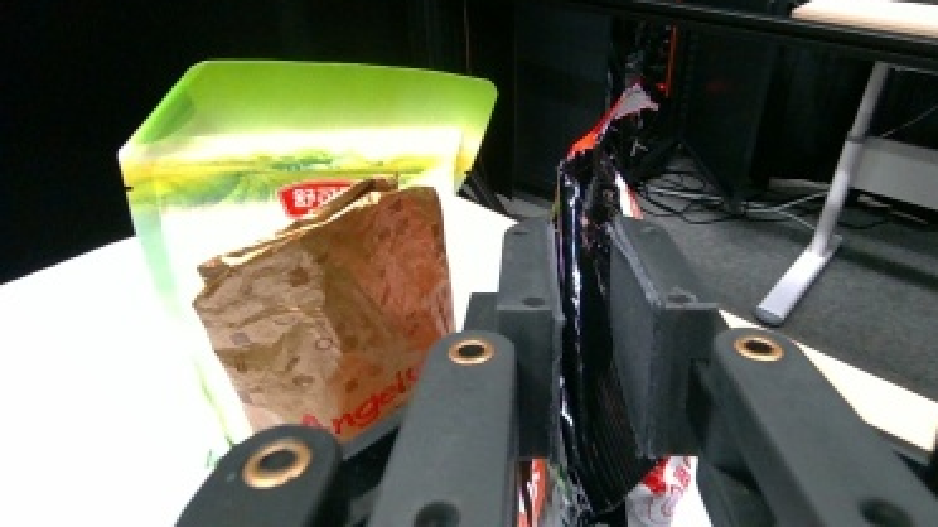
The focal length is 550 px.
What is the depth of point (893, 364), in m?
1.274
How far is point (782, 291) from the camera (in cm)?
144.1
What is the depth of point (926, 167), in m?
1.388
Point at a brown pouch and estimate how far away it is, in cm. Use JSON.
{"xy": [324, 303], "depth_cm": 17.6}
